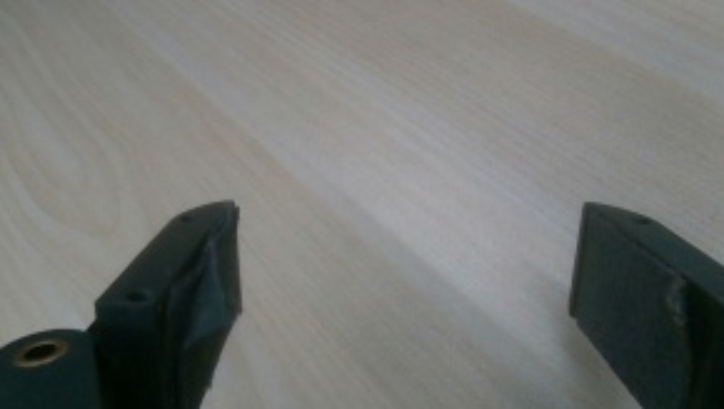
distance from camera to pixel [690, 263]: 7 cm
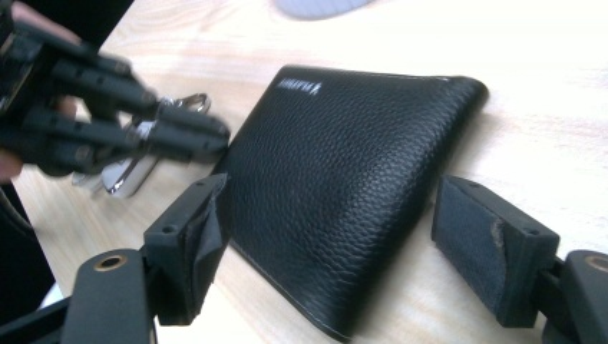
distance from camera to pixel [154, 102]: 17 cm
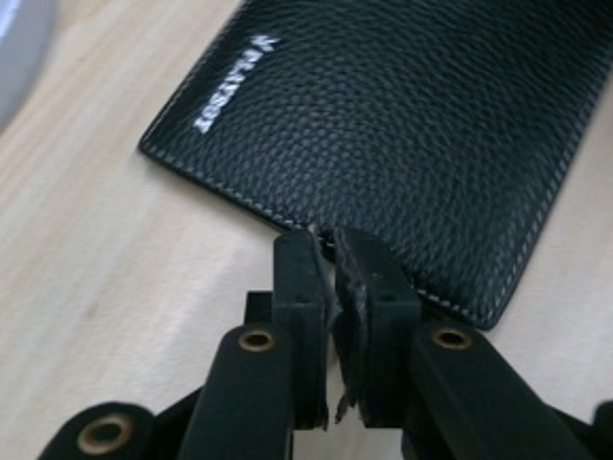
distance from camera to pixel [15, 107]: 13 cm
